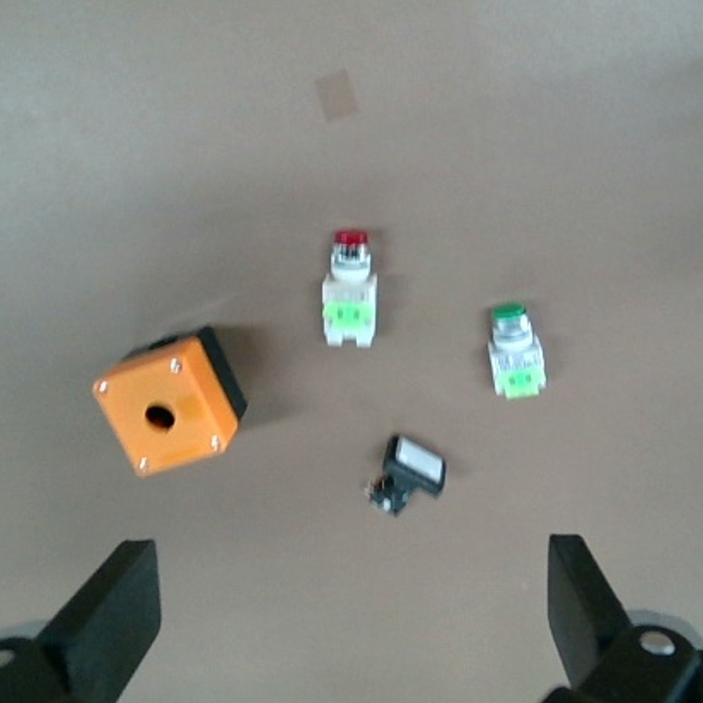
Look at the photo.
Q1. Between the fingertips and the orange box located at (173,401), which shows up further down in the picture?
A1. The fingertips.

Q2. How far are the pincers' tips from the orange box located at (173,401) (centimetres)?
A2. 32.8 cm.

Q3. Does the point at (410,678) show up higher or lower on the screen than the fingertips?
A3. Lower.

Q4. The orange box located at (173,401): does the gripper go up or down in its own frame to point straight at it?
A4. Down.

